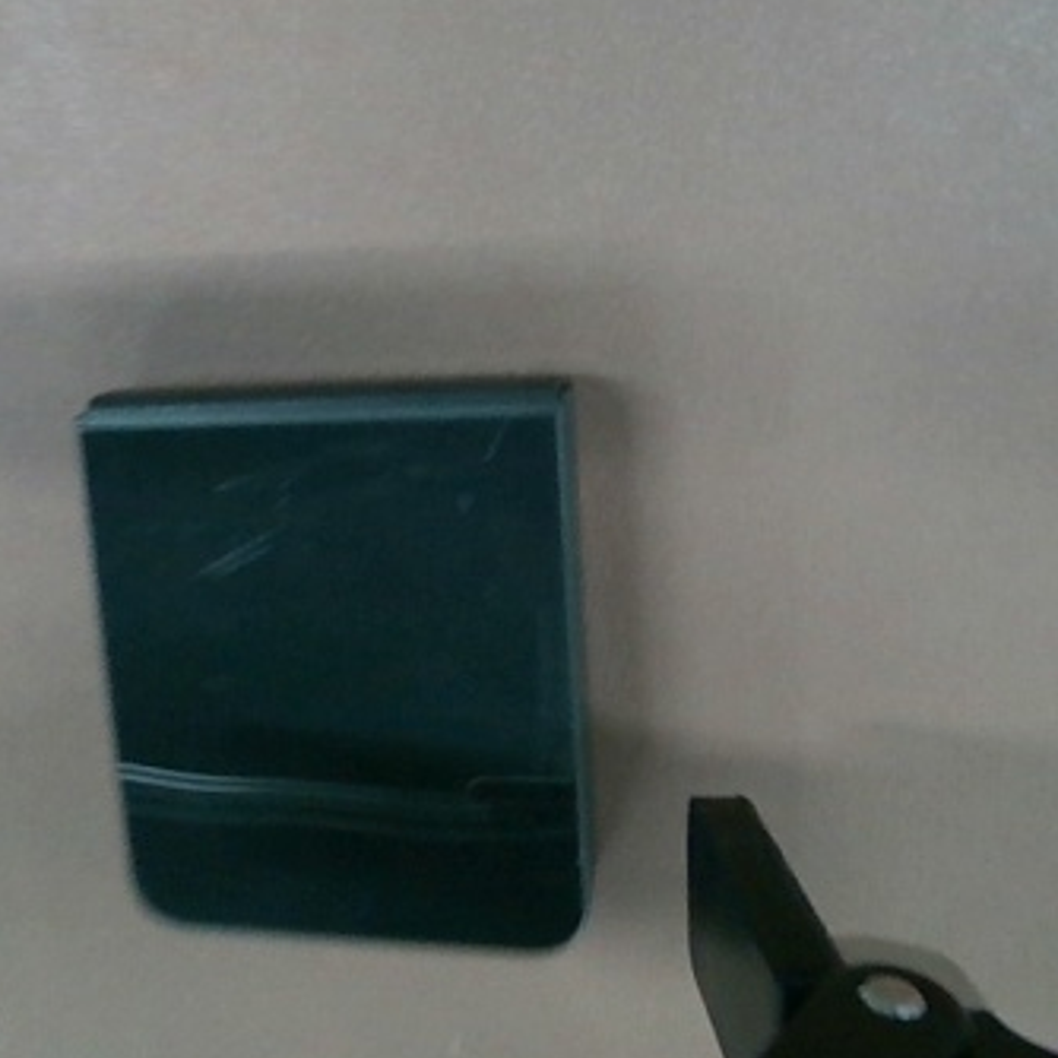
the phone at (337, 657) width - 6.7 cm
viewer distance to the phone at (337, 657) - 16.9 cm
